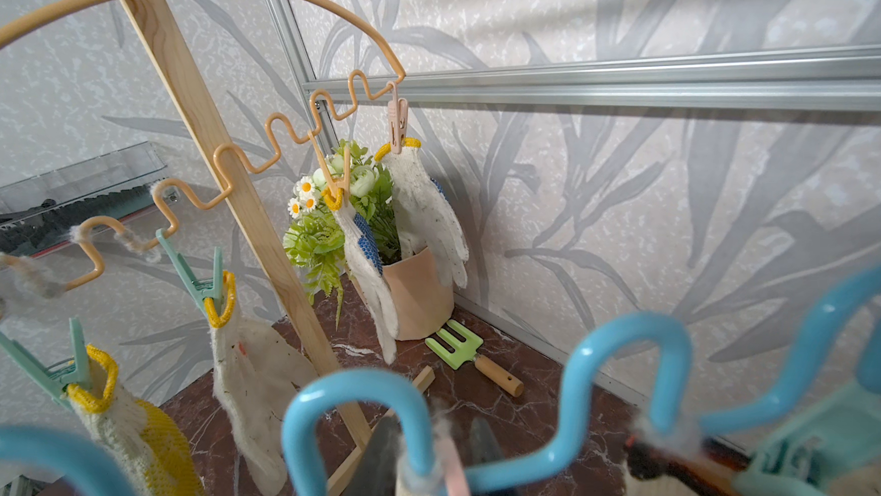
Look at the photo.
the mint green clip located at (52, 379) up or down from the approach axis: down
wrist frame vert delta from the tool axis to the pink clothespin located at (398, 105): 40 mm up
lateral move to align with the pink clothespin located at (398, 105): 39 mm to the left
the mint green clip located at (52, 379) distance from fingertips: 272 mm
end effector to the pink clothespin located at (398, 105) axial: 345 mm
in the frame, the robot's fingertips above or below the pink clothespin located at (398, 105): below
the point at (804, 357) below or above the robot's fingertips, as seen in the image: above
